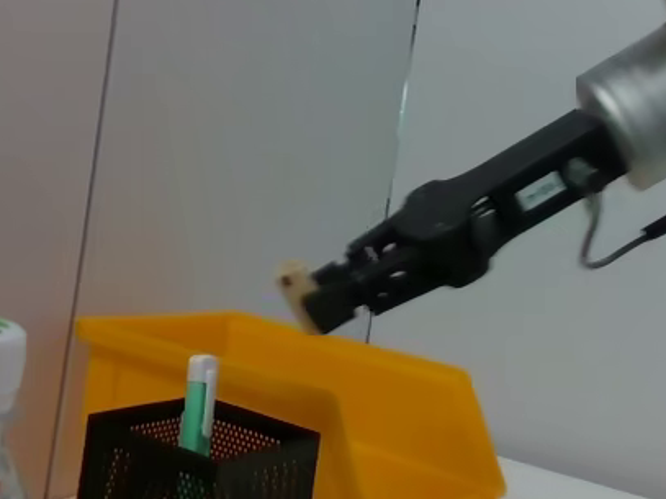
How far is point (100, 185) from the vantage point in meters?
0.603

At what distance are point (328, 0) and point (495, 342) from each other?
34.0cm

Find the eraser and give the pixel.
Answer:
(297, 290)

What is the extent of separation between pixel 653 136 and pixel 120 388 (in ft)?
1.023

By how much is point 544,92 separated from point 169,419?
0.541 metres

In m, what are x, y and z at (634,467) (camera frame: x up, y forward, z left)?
(-0.185, 0.855, -0.256)

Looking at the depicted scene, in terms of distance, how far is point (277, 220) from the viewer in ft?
2.554

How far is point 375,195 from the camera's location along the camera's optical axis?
3.007 feet

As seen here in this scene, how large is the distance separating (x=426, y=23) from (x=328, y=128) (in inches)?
6.89

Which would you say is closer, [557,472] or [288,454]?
[288,454]

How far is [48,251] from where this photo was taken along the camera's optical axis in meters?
0.575

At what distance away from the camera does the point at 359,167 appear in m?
0.879

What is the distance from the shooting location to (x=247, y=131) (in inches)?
28.47

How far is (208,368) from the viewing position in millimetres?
465

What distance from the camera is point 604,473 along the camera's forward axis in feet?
2.838

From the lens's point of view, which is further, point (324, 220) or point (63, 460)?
point (324, 220)

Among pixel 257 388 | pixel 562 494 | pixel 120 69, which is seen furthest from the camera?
pixel 562 494

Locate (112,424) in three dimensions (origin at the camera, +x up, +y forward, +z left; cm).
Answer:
(-7.1, 41.2, 8.9)
